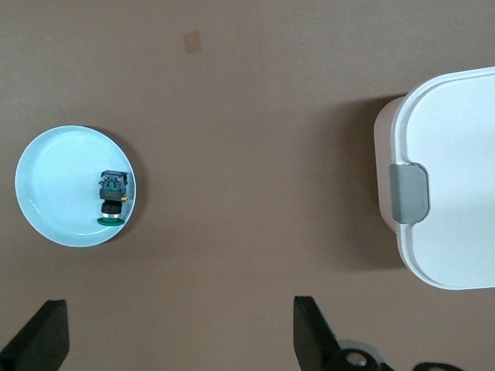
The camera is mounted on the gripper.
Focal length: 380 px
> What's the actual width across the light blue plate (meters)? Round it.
0.18 m
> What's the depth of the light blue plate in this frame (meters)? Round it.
0.58 m
